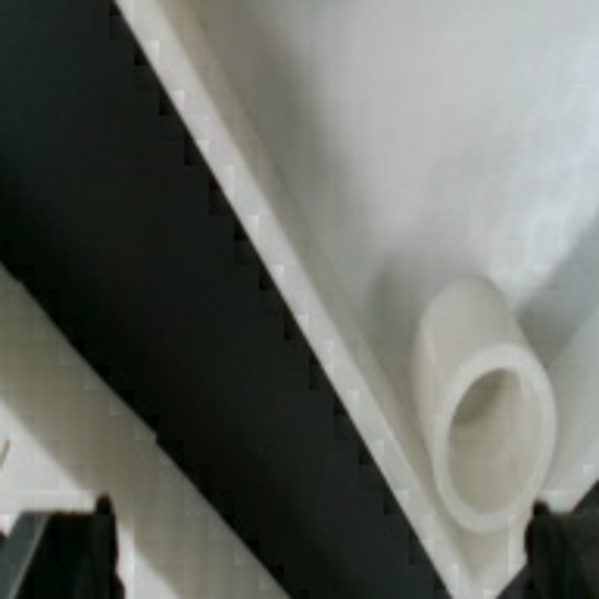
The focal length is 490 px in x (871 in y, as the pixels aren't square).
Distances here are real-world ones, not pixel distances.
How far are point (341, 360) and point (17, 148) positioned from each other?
97 millimetres

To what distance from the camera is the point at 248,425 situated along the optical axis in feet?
0.529

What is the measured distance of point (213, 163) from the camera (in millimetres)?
114

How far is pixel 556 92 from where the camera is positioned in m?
0.140

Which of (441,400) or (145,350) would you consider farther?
(145,350)

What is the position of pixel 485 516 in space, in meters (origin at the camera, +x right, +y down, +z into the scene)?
(0.050, 0.033, 0.136)

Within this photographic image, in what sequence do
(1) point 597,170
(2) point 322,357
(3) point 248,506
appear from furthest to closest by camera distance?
(3) point 248,506 > (1) point 597,170 > (2) point 322,357

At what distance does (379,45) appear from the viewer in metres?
0.135

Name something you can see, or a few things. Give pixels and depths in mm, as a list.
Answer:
- round socket (491,410): 157 mm
- white strip (29,379): 135 mm

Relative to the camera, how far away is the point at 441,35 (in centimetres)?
13.5

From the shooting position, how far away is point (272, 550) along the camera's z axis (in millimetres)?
173

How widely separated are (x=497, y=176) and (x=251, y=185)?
75mm

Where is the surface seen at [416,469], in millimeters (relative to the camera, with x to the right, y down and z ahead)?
(32, 26, 138)

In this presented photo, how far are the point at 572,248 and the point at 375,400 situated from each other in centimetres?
7.0

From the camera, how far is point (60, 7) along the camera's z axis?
0.130m

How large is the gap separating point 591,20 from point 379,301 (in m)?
0.072

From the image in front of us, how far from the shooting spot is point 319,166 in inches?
5.58

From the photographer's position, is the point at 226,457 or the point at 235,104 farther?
the point at 226,457
